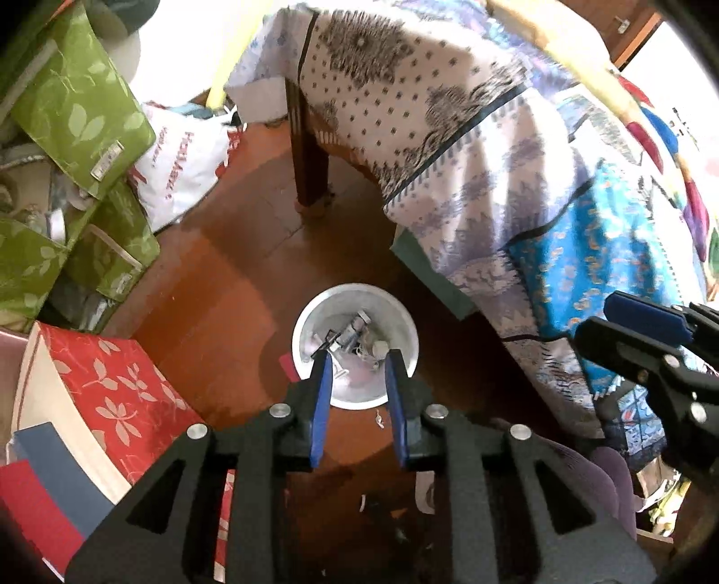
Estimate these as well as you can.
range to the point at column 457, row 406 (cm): 57.6
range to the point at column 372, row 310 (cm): 48.1
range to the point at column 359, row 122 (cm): 26.0
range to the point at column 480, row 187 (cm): 20.9
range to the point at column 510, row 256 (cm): 24.3
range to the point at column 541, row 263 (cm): 21.6
